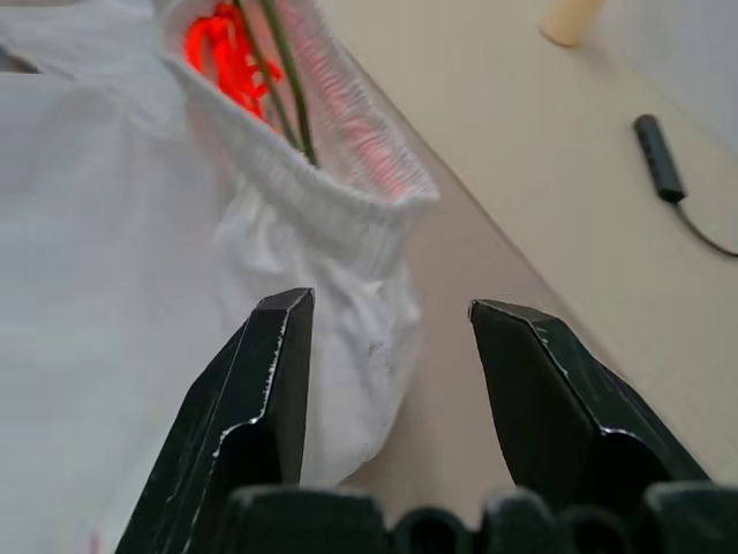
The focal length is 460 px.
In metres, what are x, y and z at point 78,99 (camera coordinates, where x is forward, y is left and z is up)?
(0.275, 0.172, 0.105)

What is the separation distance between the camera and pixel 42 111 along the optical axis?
0.263 meters

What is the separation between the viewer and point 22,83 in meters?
0.265

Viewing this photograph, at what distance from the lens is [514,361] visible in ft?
0.260

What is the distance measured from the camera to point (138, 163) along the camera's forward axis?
0.268 metres

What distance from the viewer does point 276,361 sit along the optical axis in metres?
0.067

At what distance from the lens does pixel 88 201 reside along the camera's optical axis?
249 millimetres

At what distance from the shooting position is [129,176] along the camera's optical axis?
26.3 centimetres

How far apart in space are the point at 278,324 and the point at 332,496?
0.029 metres

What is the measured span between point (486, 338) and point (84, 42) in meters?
0.351

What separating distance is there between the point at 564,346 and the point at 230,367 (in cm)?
5.1

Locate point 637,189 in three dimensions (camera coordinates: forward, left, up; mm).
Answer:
(437, -265, 81)

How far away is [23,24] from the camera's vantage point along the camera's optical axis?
0.928 ft

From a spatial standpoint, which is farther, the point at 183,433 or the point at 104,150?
the point at 104,150

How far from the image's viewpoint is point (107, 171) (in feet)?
0.854

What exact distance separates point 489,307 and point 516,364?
18mm

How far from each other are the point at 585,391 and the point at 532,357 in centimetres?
1.1

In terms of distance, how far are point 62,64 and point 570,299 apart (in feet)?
1.229

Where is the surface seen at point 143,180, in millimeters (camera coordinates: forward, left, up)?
(263, 126, 54)
